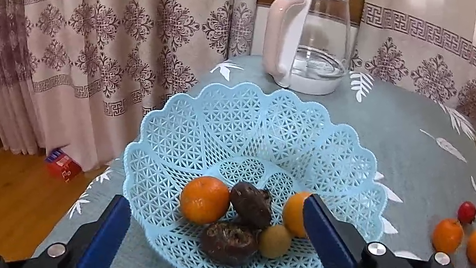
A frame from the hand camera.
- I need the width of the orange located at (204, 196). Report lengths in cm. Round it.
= 4
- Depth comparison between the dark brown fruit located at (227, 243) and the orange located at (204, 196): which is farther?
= orange
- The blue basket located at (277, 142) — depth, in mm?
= 270
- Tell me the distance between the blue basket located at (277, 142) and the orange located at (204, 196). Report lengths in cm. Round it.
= 12
